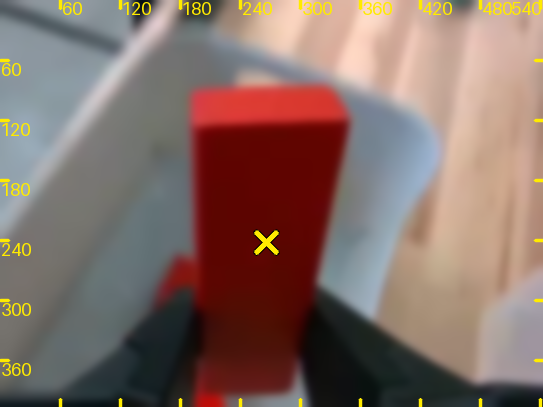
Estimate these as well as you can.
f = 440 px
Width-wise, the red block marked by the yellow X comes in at 2.4 centimeters.
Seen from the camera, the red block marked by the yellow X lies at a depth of 8.1 centimeters.
